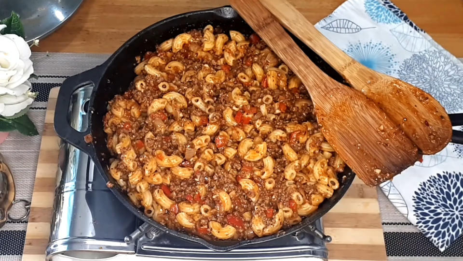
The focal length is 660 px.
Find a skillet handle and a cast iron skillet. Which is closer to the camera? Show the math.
Skillet handle: at (65, 108), depth: about 71.3 cm
Cast iron skillet: at (119, 83), depth: about 79.1 cm
Comparison: 71.3 < 79.1
Closer to the camera: skillet handle
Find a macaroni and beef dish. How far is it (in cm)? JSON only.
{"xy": [220, 139], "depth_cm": 74.2}
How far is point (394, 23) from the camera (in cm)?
94.9
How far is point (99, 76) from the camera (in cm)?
74.4
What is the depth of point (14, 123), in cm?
77.4
